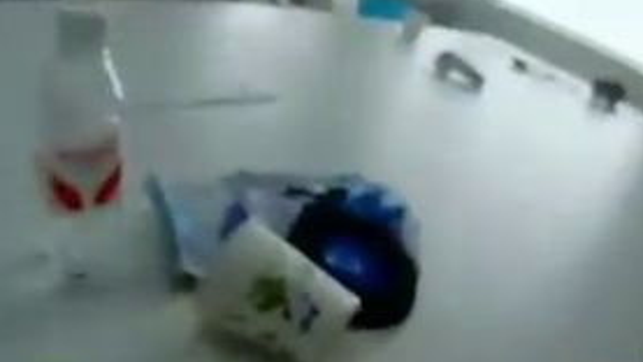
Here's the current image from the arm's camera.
The white paper cup at [263, 291], length end to end? Approx. 84 millimetres.
Quick one: is the white paper cup at [263, 291] under 36 millimetres wide? Nope.
